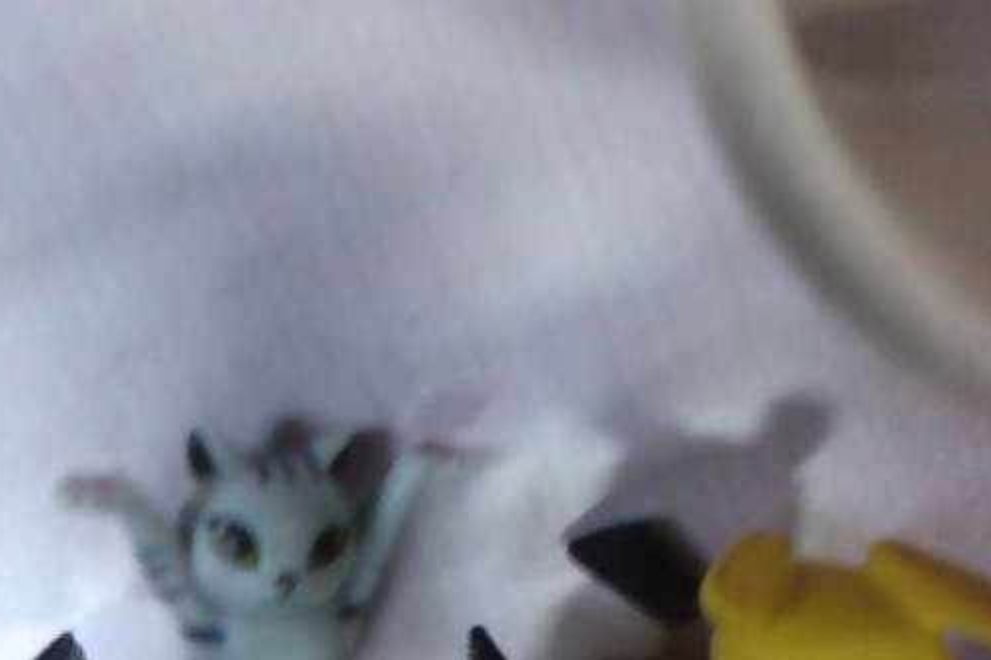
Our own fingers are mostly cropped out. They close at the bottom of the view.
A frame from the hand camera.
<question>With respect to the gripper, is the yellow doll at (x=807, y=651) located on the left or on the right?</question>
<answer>right</answer>
